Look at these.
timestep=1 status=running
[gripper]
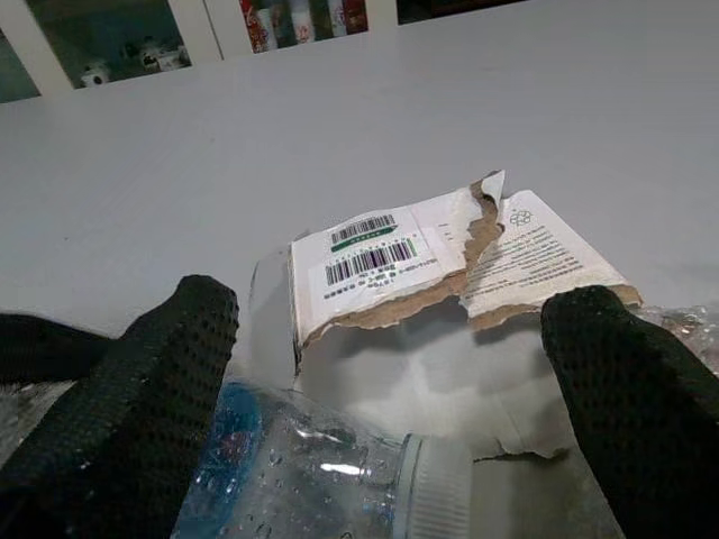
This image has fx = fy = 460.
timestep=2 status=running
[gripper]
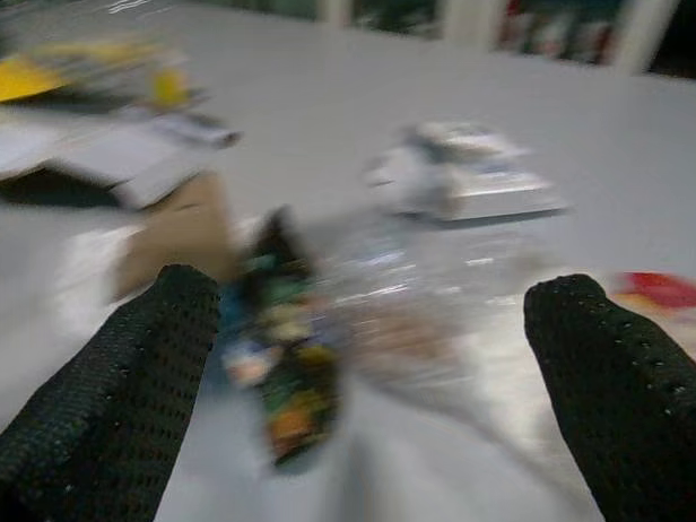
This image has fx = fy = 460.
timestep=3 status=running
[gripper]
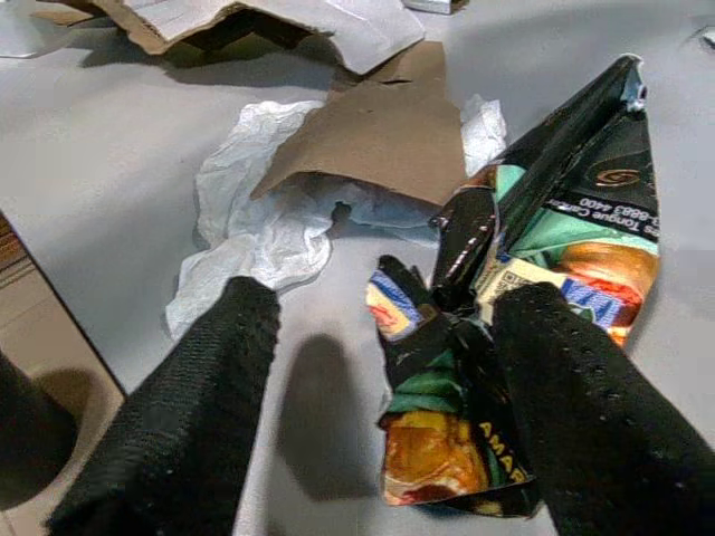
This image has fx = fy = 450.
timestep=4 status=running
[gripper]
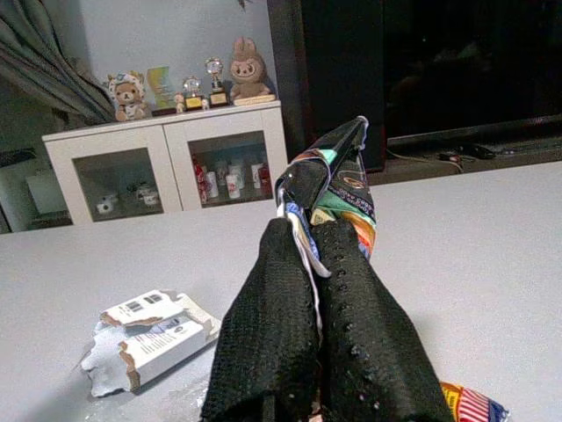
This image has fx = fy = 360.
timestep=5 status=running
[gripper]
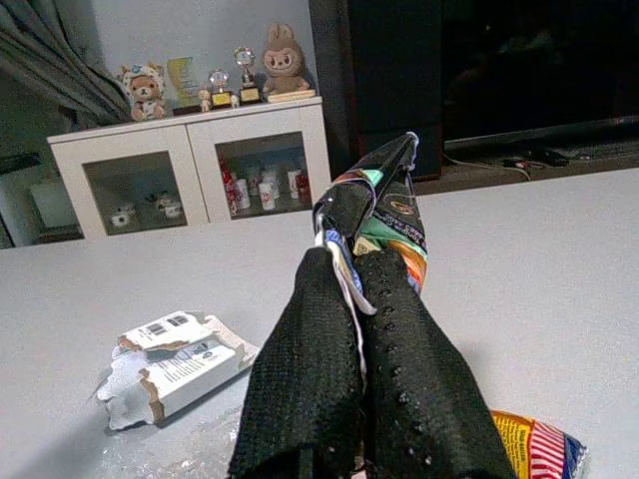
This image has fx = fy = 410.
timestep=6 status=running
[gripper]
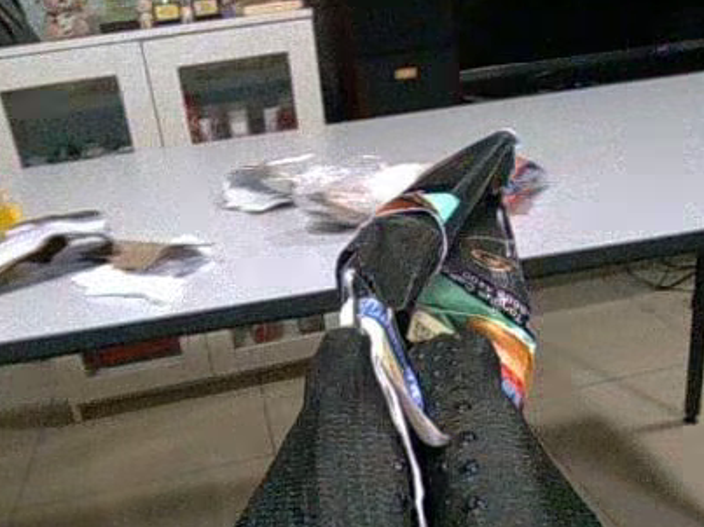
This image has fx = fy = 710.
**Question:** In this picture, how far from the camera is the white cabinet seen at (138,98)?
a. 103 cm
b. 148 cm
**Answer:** b.

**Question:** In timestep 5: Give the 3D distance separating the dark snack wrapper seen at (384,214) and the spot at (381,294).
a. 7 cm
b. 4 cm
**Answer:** a.

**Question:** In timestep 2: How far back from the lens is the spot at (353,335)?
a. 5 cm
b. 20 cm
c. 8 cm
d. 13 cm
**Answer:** b.

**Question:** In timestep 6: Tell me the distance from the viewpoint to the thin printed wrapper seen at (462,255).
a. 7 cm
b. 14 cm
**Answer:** b.

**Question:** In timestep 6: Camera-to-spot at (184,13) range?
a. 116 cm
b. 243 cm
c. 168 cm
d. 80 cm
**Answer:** c.

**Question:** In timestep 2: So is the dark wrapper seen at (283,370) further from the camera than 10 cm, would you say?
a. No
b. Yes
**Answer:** b.

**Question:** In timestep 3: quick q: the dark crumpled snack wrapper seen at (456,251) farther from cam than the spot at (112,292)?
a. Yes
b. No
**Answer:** b.

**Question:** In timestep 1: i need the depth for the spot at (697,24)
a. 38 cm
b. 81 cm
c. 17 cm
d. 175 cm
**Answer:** a.

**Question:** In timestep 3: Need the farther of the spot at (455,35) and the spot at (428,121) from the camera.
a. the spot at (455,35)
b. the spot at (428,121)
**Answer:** a.

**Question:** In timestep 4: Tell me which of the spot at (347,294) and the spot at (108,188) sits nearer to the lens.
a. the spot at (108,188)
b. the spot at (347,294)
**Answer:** b.

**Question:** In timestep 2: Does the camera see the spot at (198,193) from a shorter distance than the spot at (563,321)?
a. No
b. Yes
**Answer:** a.

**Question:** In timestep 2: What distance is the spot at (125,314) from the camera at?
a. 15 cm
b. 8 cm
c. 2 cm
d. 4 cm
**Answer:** b.

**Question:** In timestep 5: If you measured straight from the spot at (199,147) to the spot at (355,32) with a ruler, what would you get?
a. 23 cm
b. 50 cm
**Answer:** b.

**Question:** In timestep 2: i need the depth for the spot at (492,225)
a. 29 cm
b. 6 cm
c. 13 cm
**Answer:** a.

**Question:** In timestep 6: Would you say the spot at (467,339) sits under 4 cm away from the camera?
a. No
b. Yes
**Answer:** a.

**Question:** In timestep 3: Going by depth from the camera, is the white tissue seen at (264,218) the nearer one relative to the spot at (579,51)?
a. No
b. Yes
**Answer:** b.

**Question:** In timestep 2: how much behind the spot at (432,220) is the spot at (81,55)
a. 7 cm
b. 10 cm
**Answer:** b.

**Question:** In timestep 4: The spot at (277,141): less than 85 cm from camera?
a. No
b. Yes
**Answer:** a.

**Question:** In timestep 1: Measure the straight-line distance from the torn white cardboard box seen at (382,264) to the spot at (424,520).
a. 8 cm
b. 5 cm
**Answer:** a.

